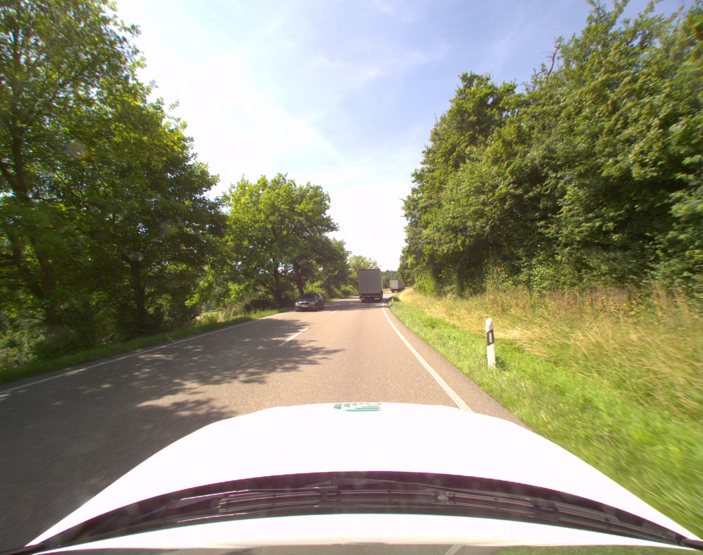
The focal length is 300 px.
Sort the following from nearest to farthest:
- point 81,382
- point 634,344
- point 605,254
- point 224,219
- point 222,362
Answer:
point 634,344
point 81,382
point 222,362
point 605,254
point 224,219

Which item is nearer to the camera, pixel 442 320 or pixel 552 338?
pixel 552 338

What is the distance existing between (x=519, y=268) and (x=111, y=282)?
16.2 meters

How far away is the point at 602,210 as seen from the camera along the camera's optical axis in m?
7.44

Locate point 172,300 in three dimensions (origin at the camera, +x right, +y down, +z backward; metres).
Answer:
(-8.90, 1.16, -14.92)

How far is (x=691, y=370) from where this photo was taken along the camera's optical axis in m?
3.68

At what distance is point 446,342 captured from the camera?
25.2 ft

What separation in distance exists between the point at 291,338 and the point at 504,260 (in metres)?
10.7

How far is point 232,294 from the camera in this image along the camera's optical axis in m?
25.2

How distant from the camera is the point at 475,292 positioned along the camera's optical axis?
696 inches

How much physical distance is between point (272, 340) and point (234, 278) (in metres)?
20.3

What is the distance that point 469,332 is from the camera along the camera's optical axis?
394 inches

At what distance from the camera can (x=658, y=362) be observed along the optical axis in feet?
13.2

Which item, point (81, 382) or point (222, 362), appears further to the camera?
point (222, 362)

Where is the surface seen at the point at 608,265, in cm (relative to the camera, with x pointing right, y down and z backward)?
(685, -31, -796)

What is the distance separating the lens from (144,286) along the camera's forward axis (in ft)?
48.3

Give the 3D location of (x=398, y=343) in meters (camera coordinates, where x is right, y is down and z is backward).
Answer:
(1.34, 1.88, -8.53)

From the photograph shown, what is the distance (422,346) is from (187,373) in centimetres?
560

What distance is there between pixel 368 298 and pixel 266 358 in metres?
28.2

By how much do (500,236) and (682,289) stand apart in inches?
285

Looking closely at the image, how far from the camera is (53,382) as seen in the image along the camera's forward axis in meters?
5.40

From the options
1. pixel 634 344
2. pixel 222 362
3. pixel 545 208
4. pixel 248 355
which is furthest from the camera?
pixel 545 208

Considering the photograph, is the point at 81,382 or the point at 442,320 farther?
the point at 442,320
